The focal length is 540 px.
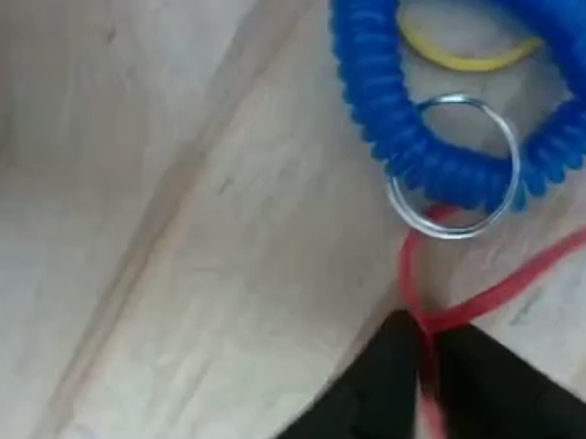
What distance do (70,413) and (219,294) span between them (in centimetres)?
4.4

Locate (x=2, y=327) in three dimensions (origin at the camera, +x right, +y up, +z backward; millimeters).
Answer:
(-59, -23, -120)

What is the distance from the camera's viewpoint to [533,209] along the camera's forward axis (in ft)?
0.34

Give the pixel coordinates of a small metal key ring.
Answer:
(515, 157)

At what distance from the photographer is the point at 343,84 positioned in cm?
9.1

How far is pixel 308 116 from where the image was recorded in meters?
0.10

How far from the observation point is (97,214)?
0.11 metres

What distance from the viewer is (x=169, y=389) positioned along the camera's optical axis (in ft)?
0.40

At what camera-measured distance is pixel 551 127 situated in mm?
91

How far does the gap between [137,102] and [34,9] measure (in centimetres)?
2.2

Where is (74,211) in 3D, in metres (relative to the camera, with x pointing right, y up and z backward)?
(-0.042, 0.002, -0.111)

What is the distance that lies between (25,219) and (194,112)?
40mm

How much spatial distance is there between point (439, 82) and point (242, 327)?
0.210ft

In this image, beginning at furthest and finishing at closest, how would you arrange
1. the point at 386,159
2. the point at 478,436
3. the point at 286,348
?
the point at 286,348 → the point at 386,159 → the point at 478,436

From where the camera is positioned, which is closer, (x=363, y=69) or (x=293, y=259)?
(x=363, y=69)

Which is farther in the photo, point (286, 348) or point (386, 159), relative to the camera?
point (286, 348)

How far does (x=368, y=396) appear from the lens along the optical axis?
6.9 centimetres

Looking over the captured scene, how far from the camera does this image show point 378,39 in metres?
0.09
